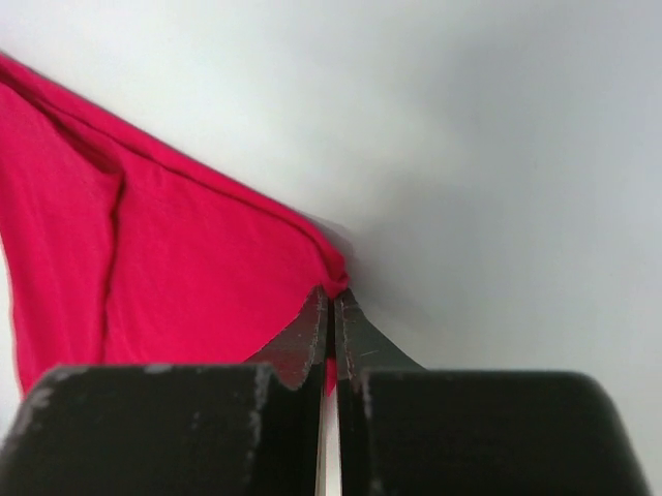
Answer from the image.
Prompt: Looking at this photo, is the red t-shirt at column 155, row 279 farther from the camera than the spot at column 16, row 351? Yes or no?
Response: No.

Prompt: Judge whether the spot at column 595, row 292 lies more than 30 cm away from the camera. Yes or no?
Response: No.

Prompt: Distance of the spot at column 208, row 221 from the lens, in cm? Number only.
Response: 18.1

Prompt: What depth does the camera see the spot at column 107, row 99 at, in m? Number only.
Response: 0.201

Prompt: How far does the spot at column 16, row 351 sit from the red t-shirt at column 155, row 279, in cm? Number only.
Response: 25.6

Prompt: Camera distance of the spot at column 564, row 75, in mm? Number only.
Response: 100

